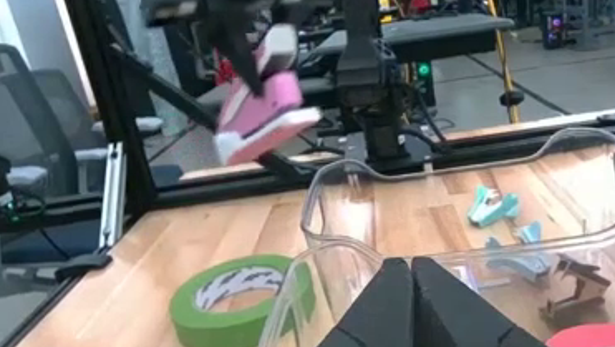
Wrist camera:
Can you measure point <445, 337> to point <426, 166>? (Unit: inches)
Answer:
~27.0 in.
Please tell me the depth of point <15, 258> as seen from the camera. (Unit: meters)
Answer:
~1.636 m.
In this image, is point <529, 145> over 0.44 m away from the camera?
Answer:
Yep.
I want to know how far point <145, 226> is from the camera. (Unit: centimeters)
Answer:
~74.9 cm.
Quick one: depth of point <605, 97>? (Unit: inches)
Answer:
~134.4 in.
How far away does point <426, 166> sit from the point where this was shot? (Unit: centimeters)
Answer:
~74.1 cm.
